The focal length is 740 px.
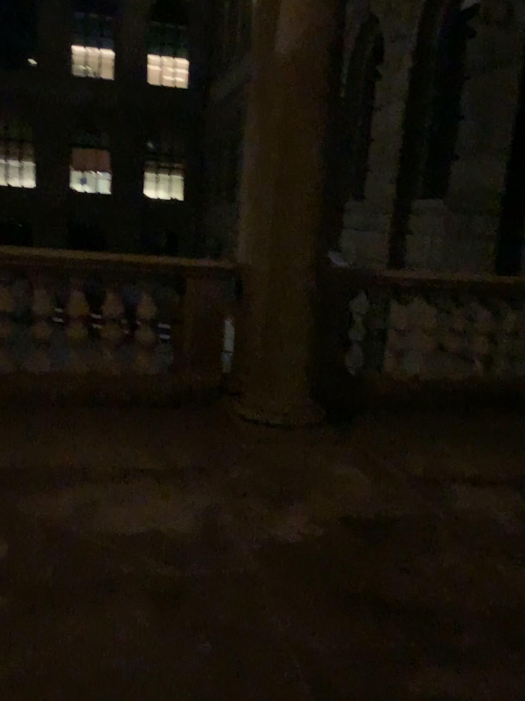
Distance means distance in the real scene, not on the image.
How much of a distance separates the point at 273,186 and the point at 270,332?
859mm

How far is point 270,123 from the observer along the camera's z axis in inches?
172

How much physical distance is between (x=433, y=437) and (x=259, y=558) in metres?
2.12

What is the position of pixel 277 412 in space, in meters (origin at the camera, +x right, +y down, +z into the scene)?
(0.09, 0.37, 4.44)

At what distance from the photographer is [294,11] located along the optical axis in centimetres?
405

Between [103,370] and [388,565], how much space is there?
2.60m

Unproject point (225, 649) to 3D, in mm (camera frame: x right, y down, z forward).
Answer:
(-115, 918, 2247)

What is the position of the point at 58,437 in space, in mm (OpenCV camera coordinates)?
(-1142, 483, 4127)

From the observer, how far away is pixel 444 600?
2657mm

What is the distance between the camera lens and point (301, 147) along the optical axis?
411 centimetres

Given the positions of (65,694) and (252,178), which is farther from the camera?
(252,178)

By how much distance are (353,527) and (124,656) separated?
1344 millimetres

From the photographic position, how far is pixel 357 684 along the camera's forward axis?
212 centimetres

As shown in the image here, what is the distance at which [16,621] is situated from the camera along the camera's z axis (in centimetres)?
231

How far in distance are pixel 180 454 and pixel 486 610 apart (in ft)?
6.23

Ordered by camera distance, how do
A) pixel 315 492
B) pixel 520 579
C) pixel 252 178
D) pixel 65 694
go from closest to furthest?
pixel 65 694, pixel 520 579, pixel 315 492, pixel 252 178

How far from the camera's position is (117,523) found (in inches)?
121

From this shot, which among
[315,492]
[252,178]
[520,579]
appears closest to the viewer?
[520,579]

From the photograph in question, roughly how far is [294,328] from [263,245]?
578 mm

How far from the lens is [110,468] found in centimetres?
371

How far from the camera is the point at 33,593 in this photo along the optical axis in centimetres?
248
